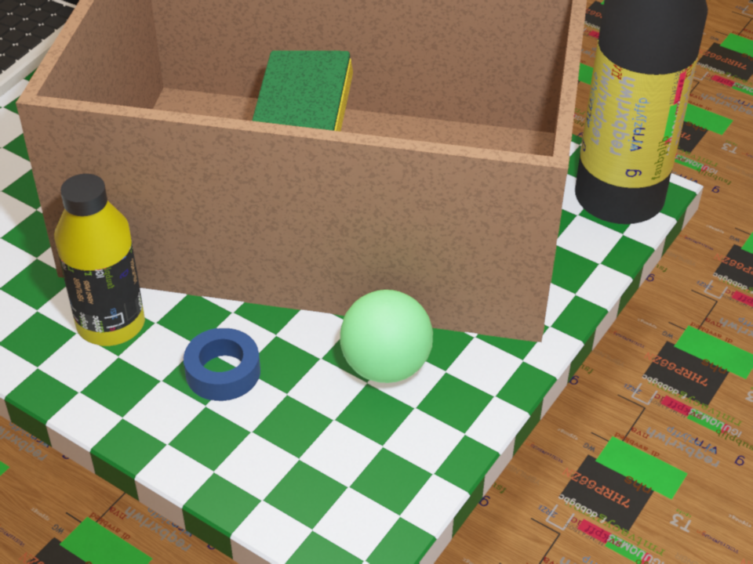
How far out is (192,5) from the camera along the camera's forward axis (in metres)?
1.093

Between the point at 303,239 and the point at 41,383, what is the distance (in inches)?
8.53

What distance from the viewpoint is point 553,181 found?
2.747 feet

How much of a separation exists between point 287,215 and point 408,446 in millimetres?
184

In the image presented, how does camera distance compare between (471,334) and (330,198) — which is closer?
(330,198)

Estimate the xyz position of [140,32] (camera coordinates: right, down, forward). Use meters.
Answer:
(-0.202, -0.213, 1.078)

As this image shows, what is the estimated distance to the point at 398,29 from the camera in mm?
1073

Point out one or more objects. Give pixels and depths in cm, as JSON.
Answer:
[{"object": "bottle", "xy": [98, 264], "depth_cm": 88.4}]

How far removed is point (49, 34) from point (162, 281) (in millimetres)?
357

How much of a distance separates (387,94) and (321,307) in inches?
9.85

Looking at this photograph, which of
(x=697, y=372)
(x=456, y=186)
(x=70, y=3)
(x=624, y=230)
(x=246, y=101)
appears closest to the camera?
(x=456, y=186)

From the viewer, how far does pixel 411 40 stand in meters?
1.079

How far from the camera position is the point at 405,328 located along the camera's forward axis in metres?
0.876

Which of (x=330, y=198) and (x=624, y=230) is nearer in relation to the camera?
(x=330, y=198)

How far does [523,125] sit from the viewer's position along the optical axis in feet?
3.678

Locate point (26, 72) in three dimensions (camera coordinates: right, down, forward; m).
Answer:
(-0.325, -0.195, 1.174)

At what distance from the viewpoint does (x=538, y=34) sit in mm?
1052

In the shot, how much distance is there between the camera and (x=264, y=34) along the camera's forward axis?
3.614 feet
